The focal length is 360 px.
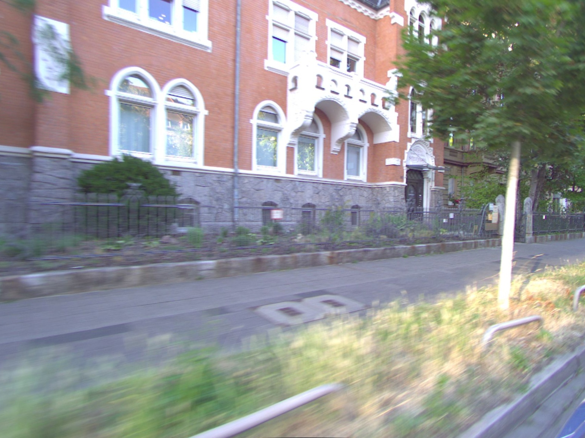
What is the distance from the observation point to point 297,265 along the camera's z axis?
7698 mm

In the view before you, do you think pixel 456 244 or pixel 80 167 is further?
pixel 456 244

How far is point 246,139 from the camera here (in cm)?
1363

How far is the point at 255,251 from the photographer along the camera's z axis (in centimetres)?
791

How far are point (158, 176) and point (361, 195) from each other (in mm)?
10371

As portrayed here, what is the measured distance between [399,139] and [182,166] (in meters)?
10.3

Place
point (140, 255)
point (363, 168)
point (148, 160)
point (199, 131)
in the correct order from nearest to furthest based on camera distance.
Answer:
point (140, 255)
point (148, 160)
point (199, 131)
point (363, 168)

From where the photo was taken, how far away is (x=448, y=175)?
22.0 m

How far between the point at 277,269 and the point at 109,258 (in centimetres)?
301

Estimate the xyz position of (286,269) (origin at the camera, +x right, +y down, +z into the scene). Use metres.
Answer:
(-0.11, 0.98, 7.37)

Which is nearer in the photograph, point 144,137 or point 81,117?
point 81,117

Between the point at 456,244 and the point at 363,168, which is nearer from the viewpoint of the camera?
the point at 456,244

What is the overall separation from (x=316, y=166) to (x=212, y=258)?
10.1m

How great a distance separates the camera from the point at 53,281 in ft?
16.9

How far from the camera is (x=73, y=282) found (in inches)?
208

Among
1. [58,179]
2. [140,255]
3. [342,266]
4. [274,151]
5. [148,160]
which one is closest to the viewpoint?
[140,255]

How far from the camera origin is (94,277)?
17.9ft

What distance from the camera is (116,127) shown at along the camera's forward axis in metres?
11.1

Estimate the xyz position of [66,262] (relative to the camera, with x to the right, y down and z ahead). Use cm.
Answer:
(-354, 66, 589)

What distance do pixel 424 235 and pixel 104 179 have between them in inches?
392

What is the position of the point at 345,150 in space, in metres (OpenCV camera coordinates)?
(2.48, -3.09, 16.74)

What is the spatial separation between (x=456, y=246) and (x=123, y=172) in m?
10.0

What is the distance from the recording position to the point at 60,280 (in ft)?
17.1
